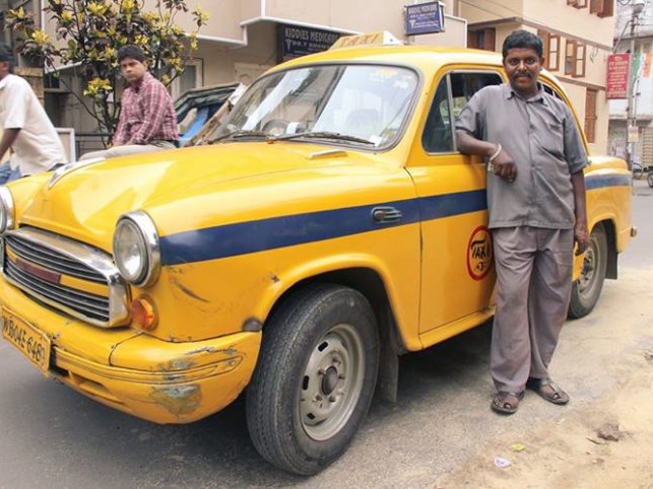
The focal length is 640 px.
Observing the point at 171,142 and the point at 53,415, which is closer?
the point at 53,415

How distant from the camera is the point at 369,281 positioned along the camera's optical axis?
3151mm

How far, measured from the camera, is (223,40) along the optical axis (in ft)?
39.4

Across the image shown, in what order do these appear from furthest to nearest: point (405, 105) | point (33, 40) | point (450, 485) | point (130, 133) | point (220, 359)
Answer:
point (33, 40) → point (130, 133) → point (405, 105) → point (450, 485) → point (220, 359)

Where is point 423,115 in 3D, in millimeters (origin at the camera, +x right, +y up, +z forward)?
(519, 690, 3410)

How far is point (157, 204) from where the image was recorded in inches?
96.9

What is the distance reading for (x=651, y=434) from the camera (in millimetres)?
3393

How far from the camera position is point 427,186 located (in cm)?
328

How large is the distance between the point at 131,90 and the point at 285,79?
1854 mm

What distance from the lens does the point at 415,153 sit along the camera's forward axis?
10.9 ft

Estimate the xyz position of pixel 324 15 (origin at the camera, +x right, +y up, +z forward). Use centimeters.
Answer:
(-4, 467, 1304)

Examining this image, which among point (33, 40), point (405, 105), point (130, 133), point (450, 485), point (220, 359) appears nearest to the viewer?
point (220, 359)

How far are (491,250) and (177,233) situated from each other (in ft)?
6.75

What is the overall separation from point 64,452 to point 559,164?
2.96m

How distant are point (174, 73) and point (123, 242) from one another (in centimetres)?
771

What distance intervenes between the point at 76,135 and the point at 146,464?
9137 mm

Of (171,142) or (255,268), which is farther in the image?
(171,142)

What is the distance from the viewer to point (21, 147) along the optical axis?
5.05 metres

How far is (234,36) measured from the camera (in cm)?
1226

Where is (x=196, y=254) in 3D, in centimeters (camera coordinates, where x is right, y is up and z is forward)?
(-48, -4, 237)

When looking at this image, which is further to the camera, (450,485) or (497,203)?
(497,203)

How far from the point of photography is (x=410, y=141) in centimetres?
332

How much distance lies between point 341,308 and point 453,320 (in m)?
0.95
